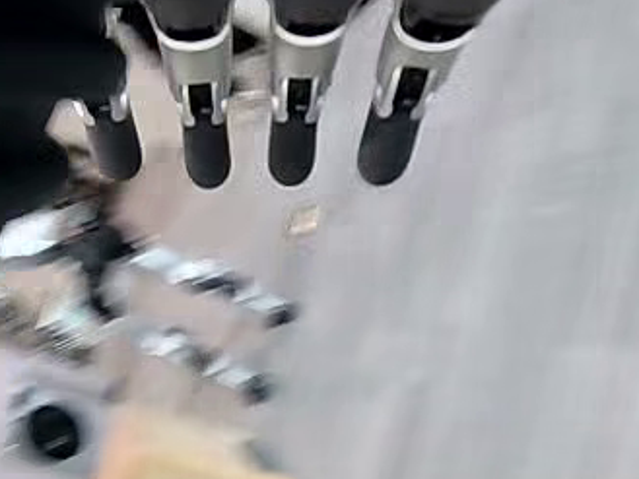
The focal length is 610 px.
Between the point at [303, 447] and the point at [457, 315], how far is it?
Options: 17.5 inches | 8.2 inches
17.5 inches

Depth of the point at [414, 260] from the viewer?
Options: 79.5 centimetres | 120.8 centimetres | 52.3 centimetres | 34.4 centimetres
120.8 centimetres

